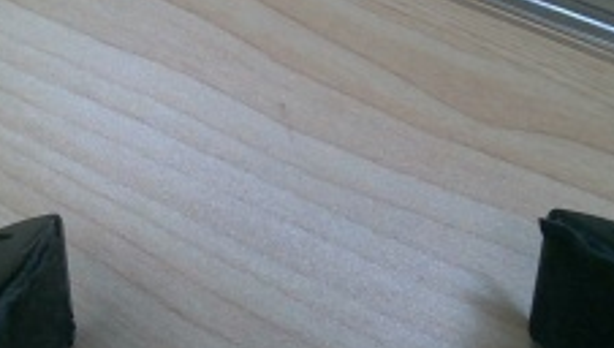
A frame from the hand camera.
From where this photo was taken, how far away is point [313, 213] in cm? Just the number.
Answer: 11.3
Between point [582, 243] and point [82, 99], which is nearer the lens?
Answer: point [582, 243]
From where this photo was taken, how far away is point [514, 153] in cm? Just the number.
Answer: 12.4
If I'm looking through this camera, how far away is point [471, 142] in cm? Just the number.
Answer: 12.5
In this picture, how far from the camera is point [126, 36] in cm? Just the number.
Answer: 13.3
Tell me the distance from the viewpoint to point [286, 137]. Give it in cm. Just the number.
Answer: 12.2
